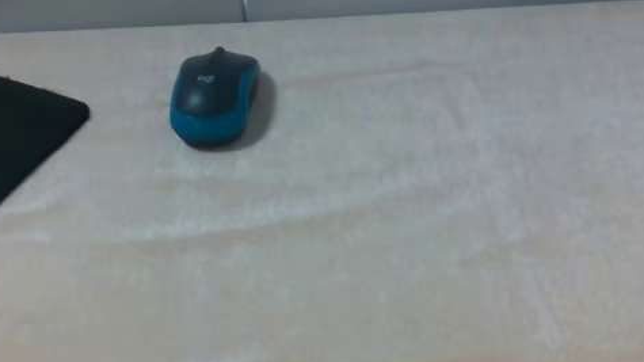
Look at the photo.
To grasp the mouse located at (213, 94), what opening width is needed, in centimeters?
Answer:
~5.5 cm
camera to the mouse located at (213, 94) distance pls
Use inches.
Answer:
~21.6 in
